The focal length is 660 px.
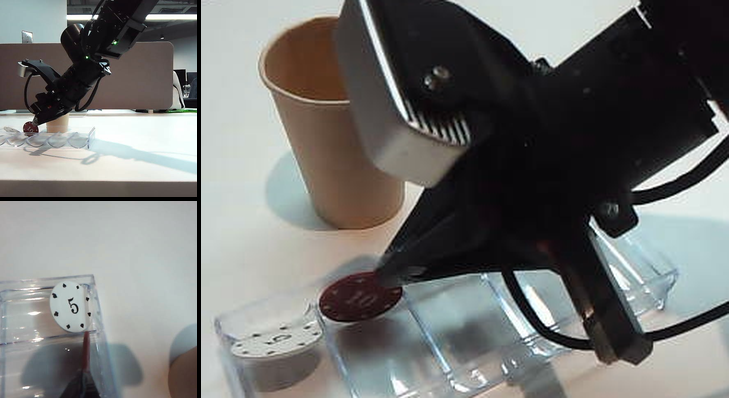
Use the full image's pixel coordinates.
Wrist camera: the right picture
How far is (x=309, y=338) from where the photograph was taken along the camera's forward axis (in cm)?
29.3

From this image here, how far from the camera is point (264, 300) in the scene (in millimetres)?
327

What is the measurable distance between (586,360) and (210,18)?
39.1cm

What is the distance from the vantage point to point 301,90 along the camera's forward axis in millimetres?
344

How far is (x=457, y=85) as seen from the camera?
7.59 inches

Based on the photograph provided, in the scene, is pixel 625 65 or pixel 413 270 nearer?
pixel 625 65

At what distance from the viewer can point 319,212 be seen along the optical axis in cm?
36.7

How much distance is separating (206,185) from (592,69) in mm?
250

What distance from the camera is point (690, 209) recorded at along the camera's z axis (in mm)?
380

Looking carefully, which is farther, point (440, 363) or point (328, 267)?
point (328, 267)

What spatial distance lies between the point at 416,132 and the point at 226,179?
243 millimetres

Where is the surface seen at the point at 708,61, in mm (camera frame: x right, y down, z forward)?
(80, -45, 215)

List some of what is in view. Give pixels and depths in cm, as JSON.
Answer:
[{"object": "tan paper cup", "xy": [325, 129], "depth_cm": 30.6}]

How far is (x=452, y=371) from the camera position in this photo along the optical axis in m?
0.299

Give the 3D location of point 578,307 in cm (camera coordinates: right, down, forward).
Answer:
(4.1, 4.0, 24.0)

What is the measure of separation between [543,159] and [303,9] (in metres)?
0.357

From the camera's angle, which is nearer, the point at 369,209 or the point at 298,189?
the point at 369,209

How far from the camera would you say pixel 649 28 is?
0.224 m
